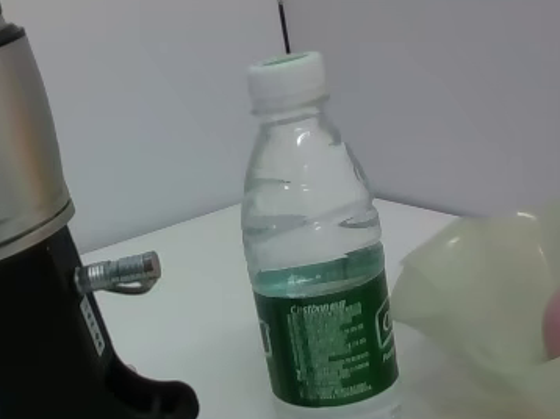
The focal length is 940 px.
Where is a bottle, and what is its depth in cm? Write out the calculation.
Location: (308, 214)
Opposite edges: (248, 264), (382, 247)
Size in pixels = √((382 − 248)² + (264 − 247)²) = 135 px
True size ≈ 5.8 cm
Depth = focal length × true size / size in pixels = 940 × 5.8 / 135 = 40.4 cm
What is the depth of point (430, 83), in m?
0.711
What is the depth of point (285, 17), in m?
0.875
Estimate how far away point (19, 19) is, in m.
0.799
